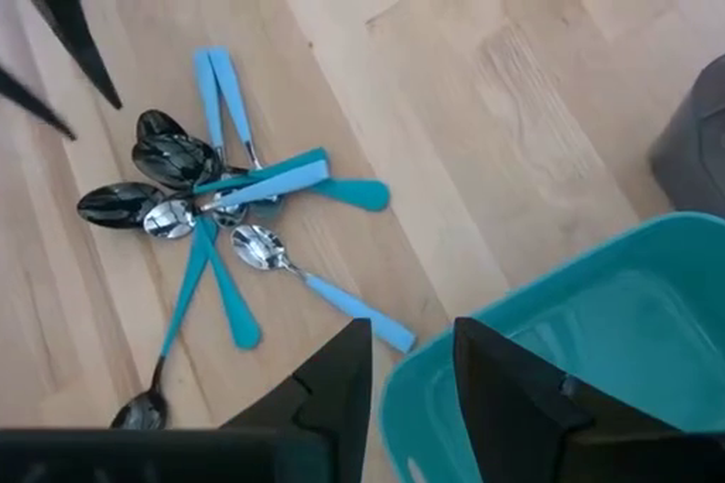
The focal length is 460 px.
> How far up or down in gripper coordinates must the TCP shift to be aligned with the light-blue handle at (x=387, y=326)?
Down 3.9 inches.
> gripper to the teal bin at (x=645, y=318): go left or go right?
Right.
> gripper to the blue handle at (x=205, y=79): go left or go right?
Left.
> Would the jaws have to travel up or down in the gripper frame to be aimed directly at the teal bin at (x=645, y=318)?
Down.
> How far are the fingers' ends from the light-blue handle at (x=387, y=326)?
Around 8.2 inches.
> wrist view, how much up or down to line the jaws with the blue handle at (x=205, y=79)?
Up 2.4 inches.
